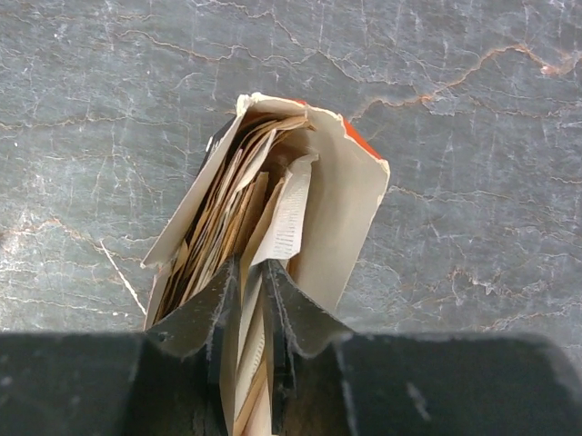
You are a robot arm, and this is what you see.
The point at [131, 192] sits 0.242 m from the camera.
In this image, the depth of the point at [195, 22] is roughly 0.243 m.
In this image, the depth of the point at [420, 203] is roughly 0.288 m.
